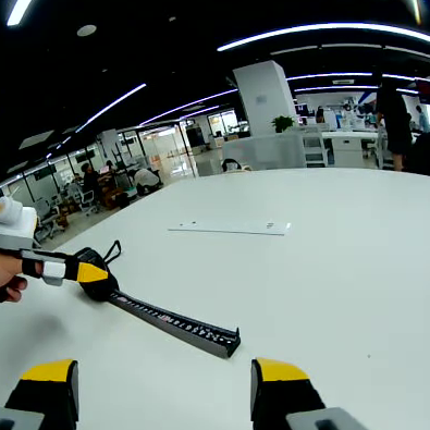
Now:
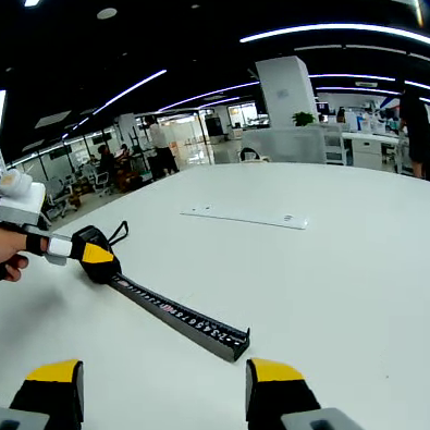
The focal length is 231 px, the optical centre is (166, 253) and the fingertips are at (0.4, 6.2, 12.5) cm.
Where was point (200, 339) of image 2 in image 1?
[197, 341]
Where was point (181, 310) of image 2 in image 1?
[177, 319]
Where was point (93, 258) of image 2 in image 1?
[88, 277]
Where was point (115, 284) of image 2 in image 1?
[115, 300]
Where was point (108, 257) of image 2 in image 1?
[102, 275]
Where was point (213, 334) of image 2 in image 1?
[208, 336]
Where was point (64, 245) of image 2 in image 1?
[58, 267]
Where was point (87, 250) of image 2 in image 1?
[81, 270]
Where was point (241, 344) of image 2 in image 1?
[233, 342]
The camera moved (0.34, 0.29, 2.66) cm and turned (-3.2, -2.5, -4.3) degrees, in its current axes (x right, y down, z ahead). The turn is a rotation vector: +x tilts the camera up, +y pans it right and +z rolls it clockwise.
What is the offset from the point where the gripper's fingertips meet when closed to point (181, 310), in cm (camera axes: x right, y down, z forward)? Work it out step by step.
Match in image 1: (177, 319)
Lens distortion: small
Without the rotation = (177, 319) rotated by (3.2, 2.5, 4.3) degrees = (182, 306)
Shift in y = 306 - 310 = -4 px, too small to triangulate
Depth ~ 24.7 cm
Right of the camera ~ 1.6 cm
Down from the camera ~ 6.3 cm
Offset = (right, down, depth) - fingertips = (1.6, 6.3, 24.7) - (0.4, 6.2, 12.5) = (1.2, 0.1, 12.2) cm
Between the fingers? no
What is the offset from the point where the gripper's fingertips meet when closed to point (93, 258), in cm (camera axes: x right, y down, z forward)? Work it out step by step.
Match in image 1: (88, 277)
Lens distortion: small
Without the rotation = (88, 277) rotated by (3.2, 2.5, 4.3) degrees = (98, 258)
Shift in x = 98 - 93 = 5 px, too small to triangulate
Depth ~ 32.8 cm
Right of the camera ~ -10.9 cm
Down from the camera ~ 0.8 cm
Offset = (right, down, depth) - fingertips = (-10.9, 0.8, 32.8) - (0.4, 6.2, 12.5) = (-11.3, -5.4, 20.3) cm
Between the fingers? no
